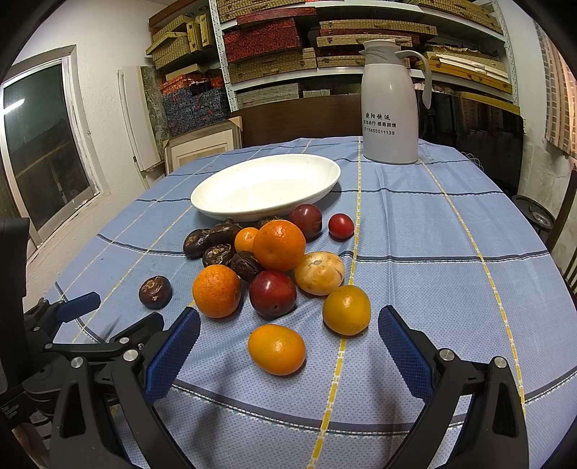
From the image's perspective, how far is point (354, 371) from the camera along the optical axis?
13.4cm

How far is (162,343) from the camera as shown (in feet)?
0.240

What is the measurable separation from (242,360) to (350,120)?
126.3 cm

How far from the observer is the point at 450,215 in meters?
0.254

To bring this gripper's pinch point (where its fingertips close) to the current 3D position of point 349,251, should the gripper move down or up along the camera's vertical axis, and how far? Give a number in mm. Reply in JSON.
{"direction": "up", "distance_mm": 30}

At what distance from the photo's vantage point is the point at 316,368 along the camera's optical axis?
0.463ft

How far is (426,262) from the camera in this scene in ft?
0.665

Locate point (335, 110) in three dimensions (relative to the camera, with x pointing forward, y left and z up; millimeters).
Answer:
(1055, -253, 751)

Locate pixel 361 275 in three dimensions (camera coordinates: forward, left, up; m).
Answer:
(0.206, -0.069, -0.028)

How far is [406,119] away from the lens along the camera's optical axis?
14.60 inches

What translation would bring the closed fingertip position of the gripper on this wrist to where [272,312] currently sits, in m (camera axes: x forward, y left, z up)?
(0.042, 0.015, -0.016)

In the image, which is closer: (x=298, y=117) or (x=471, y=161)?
(x=471, y=161)

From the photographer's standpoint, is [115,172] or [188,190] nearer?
[188,190]

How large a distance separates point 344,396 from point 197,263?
0.732 ft

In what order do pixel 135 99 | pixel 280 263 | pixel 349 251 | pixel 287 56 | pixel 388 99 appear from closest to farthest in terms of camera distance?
pixel 280 263, pixel 349 251, pixel 388 99, pixel 287 56, pixel 135 99

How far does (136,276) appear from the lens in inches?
10.21

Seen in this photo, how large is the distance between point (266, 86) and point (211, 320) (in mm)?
1393

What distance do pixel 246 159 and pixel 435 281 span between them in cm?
59.1

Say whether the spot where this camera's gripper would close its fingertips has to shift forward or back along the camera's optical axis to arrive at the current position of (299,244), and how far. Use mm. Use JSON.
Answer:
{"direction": "forward", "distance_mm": 57}

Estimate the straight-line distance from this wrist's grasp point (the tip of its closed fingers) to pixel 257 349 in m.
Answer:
0.038

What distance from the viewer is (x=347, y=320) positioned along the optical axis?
14.4 centimetres

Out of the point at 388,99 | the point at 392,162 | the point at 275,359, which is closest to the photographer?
the point at 275,359

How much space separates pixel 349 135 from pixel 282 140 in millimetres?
391

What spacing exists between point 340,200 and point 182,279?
0.250m

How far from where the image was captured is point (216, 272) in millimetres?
177

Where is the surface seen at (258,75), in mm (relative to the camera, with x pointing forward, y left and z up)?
(1012, 189, 995)

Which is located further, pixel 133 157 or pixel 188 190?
pixel 133 157
